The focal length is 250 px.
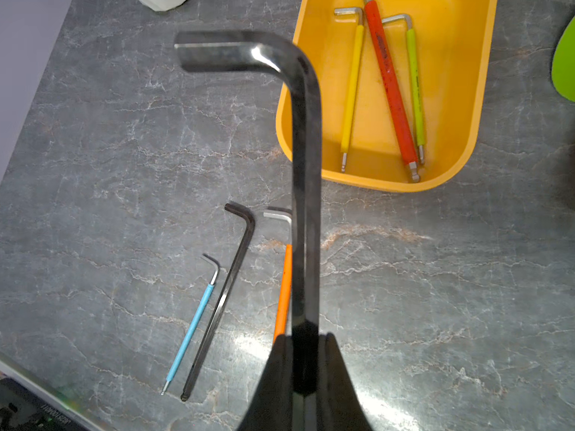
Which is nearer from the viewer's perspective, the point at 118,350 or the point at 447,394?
the point at 447,394

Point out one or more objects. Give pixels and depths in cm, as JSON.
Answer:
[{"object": "blue hex key", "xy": [193, 326], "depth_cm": 28.8}, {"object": "green hex key", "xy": [416, 87], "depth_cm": 25.4}, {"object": "slim black hex key", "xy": [223, 300], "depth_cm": 28.2}, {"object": "big black hex key", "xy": [305, 164], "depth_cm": 7.6}, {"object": "desktop", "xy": [96, 185], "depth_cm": 35.2}, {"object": "yellow hex key", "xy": [352, 87], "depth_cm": 27.2}]

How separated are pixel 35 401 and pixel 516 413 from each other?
527 millimetres

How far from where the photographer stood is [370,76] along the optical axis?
27.6cm

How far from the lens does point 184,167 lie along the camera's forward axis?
32.2cm

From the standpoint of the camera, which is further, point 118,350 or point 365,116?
point 118,350

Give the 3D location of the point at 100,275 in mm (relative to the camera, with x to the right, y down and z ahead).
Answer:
(-237, 71, 332)

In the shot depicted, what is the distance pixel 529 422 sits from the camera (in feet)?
0.692

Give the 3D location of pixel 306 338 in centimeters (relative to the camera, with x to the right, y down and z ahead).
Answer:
(0.6, 3.7, 8.2)

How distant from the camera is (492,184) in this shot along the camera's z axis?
0.238 metres

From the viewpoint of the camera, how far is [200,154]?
319 mm

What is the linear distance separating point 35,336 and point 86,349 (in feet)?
0.277

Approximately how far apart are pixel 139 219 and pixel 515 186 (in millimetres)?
420

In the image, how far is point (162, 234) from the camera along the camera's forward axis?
318 millimetres

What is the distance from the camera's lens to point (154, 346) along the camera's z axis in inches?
11.89

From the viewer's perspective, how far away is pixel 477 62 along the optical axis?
19.4 centimetres

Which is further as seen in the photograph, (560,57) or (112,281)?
(112,281)

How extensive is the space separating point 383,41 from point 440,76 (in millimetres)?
70
